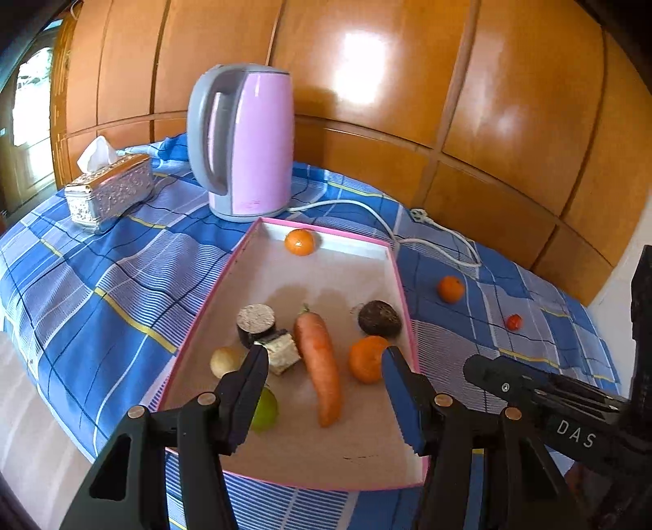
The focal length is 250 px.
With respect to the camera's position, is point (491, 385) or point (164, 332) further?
point (164, 332)

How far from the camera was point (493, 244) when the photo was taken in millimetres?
508

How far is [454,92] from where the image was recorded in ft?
1.10

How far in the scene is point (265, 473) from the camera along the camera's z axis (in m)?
0.13

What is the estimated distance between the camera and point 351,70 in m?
0.36

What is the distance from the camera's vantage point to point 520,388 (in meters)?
0.09

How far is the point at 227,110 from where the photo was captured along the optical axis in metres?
0.25

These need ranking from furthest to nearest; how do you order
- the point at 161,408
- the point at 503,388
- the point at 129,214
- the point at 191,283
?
the point at 129,214 > the point at 191,283 > the point at 161,408 > the point at 503,388

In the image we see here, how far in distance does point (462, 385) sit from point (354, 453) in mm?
142

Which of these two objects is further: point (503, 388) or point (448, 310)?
point (448, 310)

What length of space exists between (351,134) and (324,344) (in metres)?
0.44

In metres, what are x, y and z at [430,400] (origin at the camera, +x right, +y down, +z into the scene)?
(0.035, 0.039, 0.072)

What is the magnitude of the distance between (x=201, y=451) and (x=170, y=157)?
738 mm

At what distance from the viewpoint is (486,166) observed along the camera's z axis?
0.41 meters

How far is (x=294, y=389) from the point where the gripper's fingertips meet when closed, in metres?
0.08

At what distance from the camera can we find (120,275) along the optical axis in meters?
0.23

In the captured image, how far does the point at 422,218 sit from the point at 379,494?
19.81 inches

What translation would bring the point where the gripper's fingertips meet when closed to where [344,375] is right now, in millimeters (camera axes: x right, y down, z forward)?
(18, 44, 77)

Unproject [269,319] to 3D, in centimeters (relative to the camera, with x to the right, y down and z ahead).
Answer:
(-4.5, 2.9, 20.5)

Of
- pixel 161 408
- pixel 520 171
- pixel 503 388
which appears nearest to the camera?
pixel 503 388

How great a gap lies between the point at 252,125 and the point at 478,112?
433mm

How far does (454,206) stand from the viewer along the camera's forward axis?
486 millimetres

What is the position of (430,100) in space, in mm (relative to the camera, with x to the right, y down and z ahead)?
(211, -363, 362)

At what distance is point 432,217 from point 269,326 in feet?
1.54

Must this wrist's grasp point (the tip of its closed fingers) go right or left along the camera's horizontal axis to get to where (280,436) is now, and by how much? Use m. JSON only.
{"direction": "left", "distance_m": 0.032}

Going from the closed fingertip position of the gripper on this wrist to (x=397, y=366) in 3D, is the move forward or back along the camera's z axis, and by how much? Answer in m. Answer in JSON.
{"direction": "back", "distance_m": 0.038}
